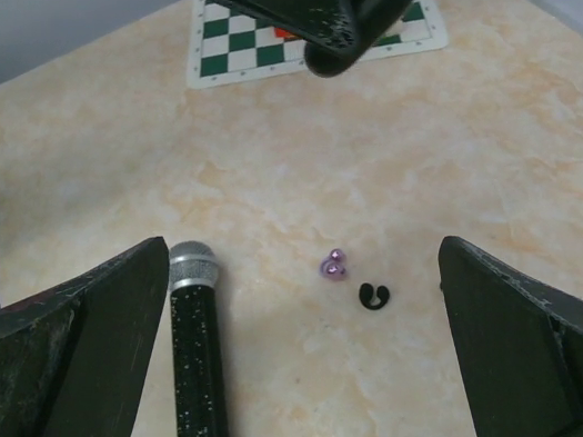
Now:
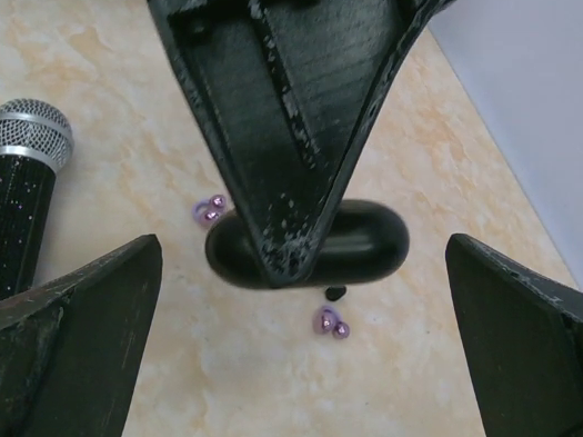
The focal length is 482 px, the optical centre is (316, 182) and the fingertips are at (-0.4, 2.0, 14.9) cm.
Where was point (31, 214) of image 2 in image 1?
[203, 323]
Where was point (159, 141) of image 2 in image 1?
[279, 224]
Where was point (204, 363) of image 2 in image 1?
[364, 389]
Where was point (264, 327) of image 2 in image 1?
[406, 345]
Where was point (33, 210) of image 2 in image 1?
[204, 320]
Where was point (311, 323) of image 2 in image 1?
[445, 330]
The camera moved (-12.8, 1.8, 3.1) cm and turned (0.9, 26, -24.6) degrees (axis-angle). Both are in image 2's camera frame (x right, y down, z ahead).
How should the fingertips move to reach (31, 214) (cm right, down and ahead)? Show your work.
In image 1: (203, 323)
Lens distortion: small
Corrected for the turn = (203, 323) rotated by (-0.9, -26, 24.6) degrees = (-144, 239)
Shift in x = -144 - 31 = -175 px
Pixels from centre = -144 - 316 = -460 px
Depth = (focal length × move right - pixels from centre × move ahead) / shift = (482 × (-12.8) - (-460) × 3.1) / (-175) = (-6169.6 - (-1426)) / (-175) = -4743.6 / (-175) = 27.1 cm
Right of the camera ≈ -16.2 cm
Down from the camera ≈ 1.8 cm
From the fingertips = (right, down, depth) - fingertips = (-16.2, 1.8, 27.1) - (-0.4, 2.0, 14.9) = (-15.8, -0.2, 12.2) cm
Between the fingers? no
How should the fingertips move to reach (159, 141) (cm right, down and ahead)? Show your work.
In image 1: (279, 224)
Lens distortion: small
Corrected for the turn = (279, 224) rotated by (-0.9, -26, 24.6) degrees = (21, 164)
Shift in x = 21 - 159 = -138 px
Pixels from centre = 21 - 316 = -295 px
Depth = (focal length × move right - pixels from centre × move ahead) / shift = (482 × (-12.8) - (-295) × 3.1) / (-138) = (-6169.6 - (-914.5)) / (-138) = -5255.1 / (-138) = 38.1 cm
Right of the camera = (x - centre x) × depth / focal length = (159 - 316) × 38.1 / 482 = -12.4 cm
Down from the camera = (y - centre y) × depth / focal length = (141 - 182) × 38.1 / 482 = -3.2 cm
From the fingertips = (right, down, depth) - fingertips = (-12.4, -3.2, 38.1) - (-0.4, 2.0, 14.9) = (-12.0, -5.2, 23.2) cm
Between the fingers? no
